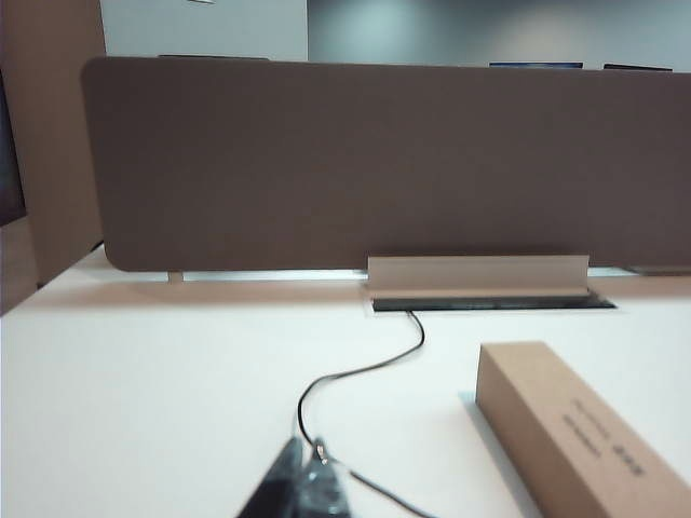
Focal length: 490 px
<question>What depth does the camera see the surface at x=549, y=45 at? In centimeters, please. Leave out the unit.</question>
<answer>401.2</answer>
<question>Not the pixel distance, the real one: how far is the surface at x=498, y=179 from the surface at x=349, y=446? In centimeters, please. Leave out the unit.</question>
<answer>53.2</answer>
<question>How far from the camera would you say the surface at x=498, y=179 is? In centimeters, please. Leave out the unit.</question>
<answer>80.8</answer>
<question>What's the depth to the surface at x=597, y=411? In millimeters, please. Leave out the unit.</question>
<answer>384</answer>
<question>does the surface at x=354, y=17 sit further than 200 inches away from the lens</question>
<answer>No</answer>
